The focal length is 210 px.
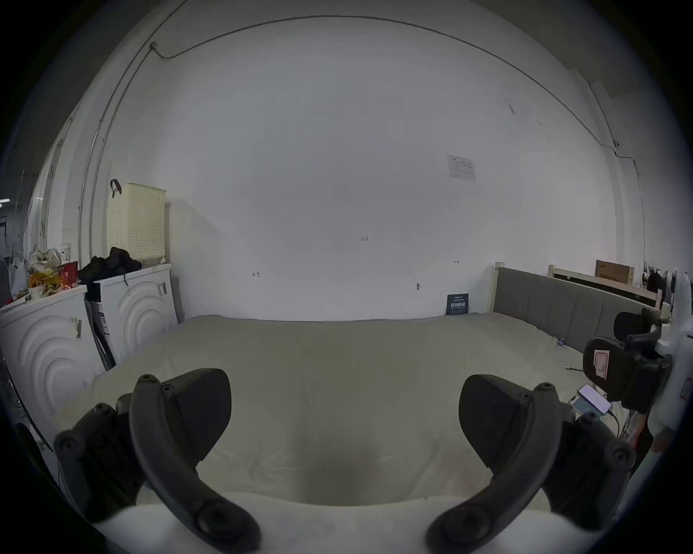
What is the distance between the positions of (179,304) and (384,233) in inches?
58.27

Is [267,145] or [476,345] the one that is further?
[267,145]

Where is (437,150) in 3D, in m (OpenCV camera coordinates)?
(0.580, -0.821, 1.074)

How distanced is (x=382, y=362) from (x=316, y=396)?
0.290m

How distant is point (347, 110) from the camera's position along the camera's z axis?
1004mm

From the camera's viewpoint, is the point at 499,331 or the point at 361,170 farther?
the point at 361,170

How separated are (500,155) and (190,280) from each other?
2.416 metres

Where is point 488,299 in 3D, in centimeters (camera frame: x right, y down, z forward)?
(101.1, 15.5, 123.8)

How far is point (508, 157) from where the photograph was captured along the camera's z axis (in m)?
1.088

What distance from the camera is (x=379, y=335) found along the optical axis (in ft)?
3.110

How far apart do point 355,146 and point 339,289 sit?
863 millimetres

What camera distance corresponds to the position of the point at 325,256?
1150 millimetres

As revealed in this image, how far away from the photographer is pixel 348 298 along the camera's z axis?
119.3 centimetres

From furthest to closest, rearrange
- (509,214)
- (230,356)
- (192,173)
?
(509,214), (192,173), (230,356)

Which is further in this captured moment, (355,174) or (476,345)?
(355,174)

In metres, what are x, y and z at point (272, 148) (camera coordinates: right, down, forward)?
(-0.452, -0.785, 1.026)

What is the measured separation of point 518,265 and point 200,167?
7.900 feet

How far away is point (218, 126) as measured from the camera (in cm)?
96.1

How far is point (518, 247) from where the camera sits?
1.205 m

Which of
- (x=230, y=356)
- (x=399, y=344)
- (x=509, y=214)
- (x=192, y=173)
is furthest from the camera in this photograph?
(x=509, y=214)

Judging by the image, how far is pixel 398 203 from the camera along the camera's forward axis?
3.682ft

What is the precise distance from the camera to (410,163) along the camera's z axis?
1.085 m

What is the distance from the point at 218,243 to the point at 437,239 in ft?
4.431
